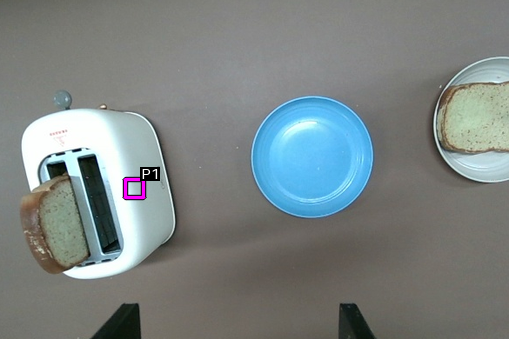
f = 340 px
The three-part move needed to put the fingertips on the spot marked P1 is 15.8 cm to the left, 2.9 cm up and 28.2 cm forward.
